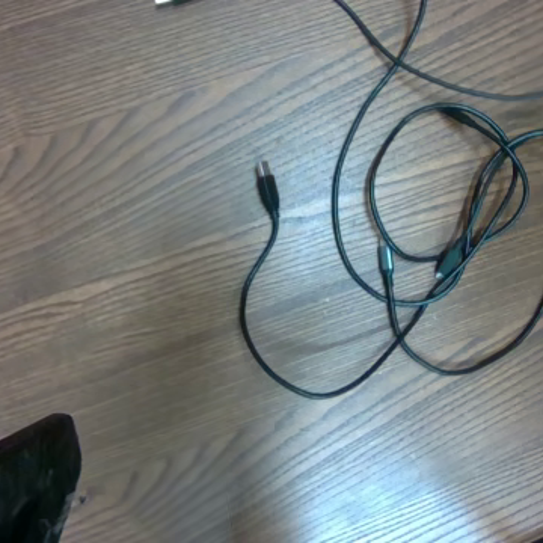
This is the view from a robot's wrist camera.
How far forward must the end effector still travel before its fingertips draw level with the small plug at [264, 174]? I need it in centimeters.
Around 34.0 centimetres to go.
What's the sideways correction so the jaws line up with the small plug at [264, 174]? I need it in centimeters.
Best guess: 5.1 centimetres left.
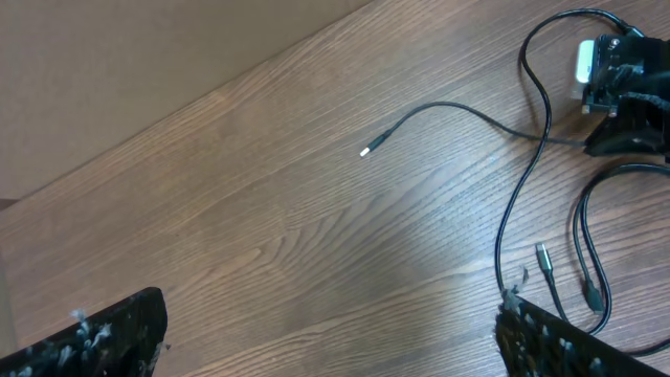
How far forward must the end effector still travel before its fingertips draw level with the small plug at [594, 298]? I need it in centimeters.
Around 20.7 centimetres to go.
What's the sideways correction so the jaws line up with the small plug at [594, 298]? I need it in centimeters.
Best guess: 28.2 centimetres right.
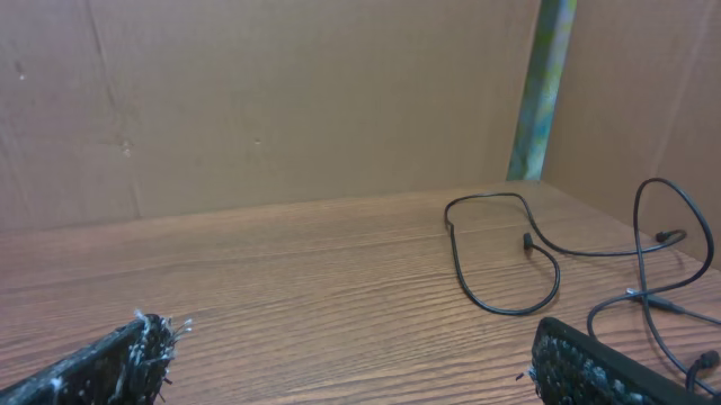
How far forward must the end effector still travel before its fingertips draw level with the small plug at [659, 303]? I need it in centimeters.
Around 23.5 centimetres to go.
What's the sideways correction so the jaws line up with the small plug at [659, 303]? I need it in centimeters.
Best guess: 32.0 centimetres right.
